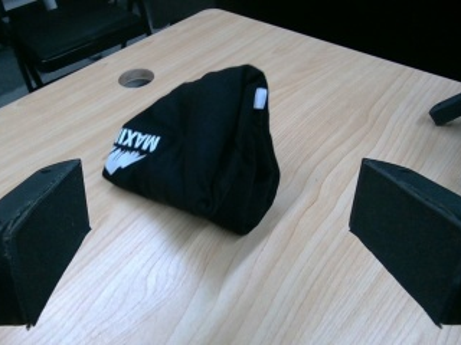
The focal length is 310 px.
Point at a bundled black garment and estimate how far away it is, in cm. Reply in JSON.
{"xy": [190, 158], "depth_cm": 21.4}
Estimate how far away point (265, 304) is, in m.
0.221
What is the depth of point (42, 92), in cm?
42.3
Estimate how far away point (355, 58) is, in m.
0.433
